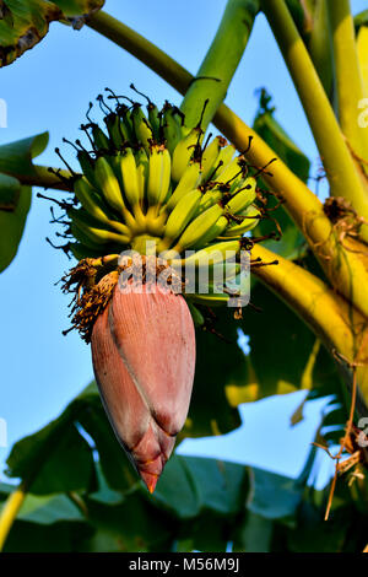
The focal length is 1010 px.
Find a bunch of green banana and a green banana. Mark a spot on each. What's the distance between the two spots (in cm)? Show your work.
Bunch of green banana: pixel (160, 189), depth ≈ 127.7 cm
Green banana: pixel (131, 183), depth ≈ 127.5 cm
Offset across the image ≈ 3.6 cm
Depth offset = 127.7 - 127.5 = 0.2 cm
Straight-line distance = sqrt(offset across the image^2 + depth offset^2) = sqrt(3.6^2 + 0.2^2) = 3.6 cm
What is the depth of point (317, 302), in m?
1.579
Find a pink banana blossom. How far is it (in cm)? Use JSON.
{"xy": [146, 373], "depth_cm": 116.3}
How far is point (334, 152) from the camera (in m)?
1.645
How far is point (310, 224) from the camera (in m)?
1.598
